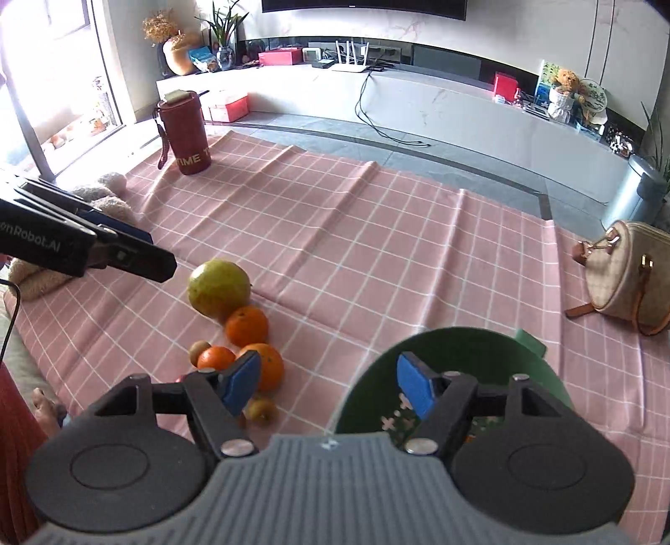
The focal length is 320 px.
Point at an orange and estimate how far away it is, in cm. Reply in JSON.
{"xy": [247, 324], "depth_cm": 30.0}
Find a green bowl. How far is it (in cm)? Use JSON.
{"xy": [492, 356], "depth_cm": 23.6}
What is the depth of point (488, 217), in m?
0.448
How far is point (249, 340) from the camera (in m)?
0.300
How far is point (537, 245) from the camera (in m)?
0.408
